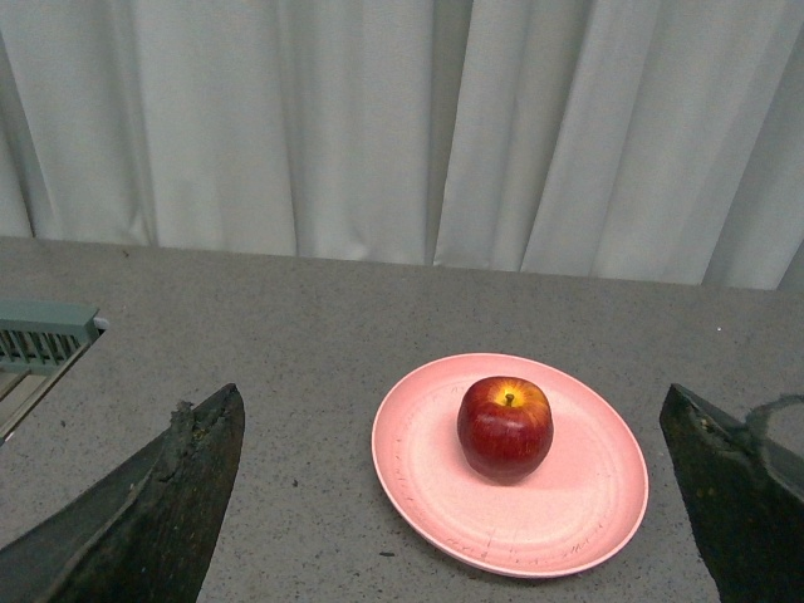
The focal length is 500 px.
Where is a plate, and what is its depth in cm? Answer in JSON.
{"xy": [591, 504], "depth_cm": 39.9}
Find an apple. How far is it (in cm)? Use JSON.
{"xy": [506, 429], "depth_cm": 37.8}
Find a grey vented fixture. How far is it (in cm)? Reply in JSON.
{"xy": [37, 338], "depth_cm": 60.4}
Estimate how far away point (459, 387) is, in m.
0.49
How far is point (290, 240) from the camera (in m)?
0.73
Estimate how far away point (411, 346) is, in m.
0.57
